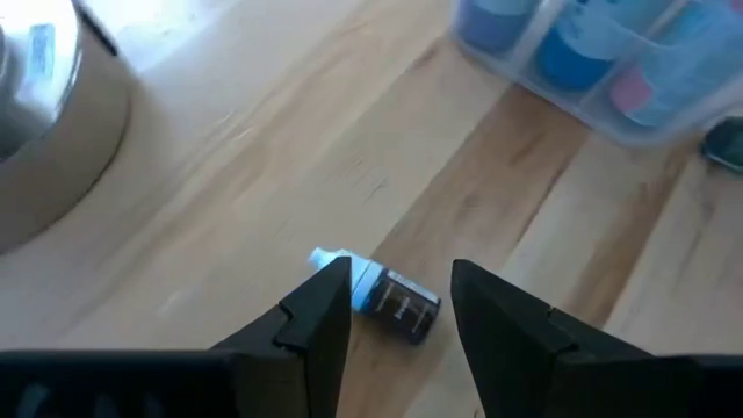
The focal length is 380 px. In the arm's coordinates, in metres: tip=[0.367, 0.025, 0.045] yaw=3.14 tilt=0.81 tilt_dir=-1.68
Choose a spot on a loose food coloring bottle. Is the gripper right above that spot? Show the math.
Loose food coloring bottle: pixel (383, 297)
Going straight down, the gripper lands at: (395, 296)
Error right in the image: about -0.004 m
Error up in the image: about -0.001 m
Image right, in the arm's axes = (cos(yaw), sin(yaw)) = (cos(3.14), sin(3.14)) = (-1.000, 0.002)
Image up, in the arm's axes = (-sin(yaw), cos(yaw)) = (-0.002, -1.000)
Move = error right * image right + error up * image up = -0.004 * (-1.000, 0.002) + (-0.001) * (-0.002, -1.000) = (0.004, 0.001) m
Target = tip + move = (0.367, 0.025) + (0.004, 0.001) = (0.371, 0.026) m
Length of the move = sqrt(0.004^2 + 0.001^2) = 0.004 m
Lined up (within 0.02 m)? 0.004 < 0.02, so yes
